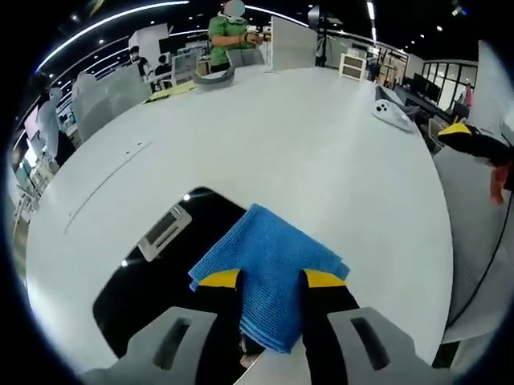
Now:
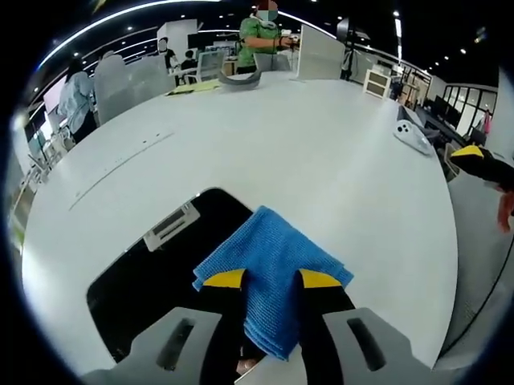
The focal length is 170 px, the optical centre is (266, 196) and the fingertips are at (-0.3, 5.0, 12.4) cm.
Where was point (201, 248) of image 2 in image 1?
[196, 250]
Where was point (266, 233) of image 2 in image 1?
[259, 231]
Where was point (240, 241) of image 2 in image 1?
[233, 241]
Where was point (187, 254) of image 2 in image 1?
[184, 260]
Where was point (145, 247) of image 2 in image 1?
[143, 257]
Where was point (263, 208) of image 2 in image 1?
[255, 207]
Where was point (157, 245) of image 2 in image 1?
[154, 255]
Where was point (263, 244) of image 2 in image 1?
[257, 243]
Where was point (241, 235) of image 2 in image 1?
[233, 235]
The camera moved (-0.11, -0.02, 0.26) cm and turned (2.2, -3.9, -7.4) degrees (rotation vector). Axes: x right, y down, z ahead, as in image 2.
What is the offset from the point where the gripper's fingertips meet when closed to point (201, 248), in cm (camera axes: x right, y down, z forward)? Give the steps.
Match in image 1: (196, 250)
Lens distortion: small
With the camera's turn undone = (196, 250) rotated by (-2.2, 3.9, 7.4) degrees = (202, 247)
Shift in x = 202 - 201 = 1 px, too small to triangulate
Depth ~ 14.3 cm
Right of the camera ~ -6.0 cm
Down from the camera ~ 4.8 cm
From the fingertips = (right, down, depth) - fingertips = (-6.0, 4.8, 14.3) - (-0.3, 5.0, 12.4) = (-5.7, -0.2, 1.9) cm
Between the fingers? no
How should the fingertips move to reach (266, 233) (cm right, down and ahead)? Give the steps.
Match in image 1: (259, 231)
Lens distortion: small
With the camera's turn undone = (259, 231) rotated by (-2.2, 3.9, 7.4) degrees = (266, 237)
Shift in y = 237 - 233 = 4 px, too small to triangulate
Depth ~ 13.6 cm
Right of the camera = (x - centre x) * depth / focal length = (266 - 266) * 13.6 / 170 = 0.0 cm
Down from the camera = (y - centre y) * depth / focal length = (233 - 196) * 13.6 / 170 = 3.0 cm
From the fingertips = (right, down, depth) - fingertips = (0.0, 3.0, 13.6) - (-0.3, 5.0, 12.4) = (0.3, -2.0, 1.2) cm
Between the fingers? no
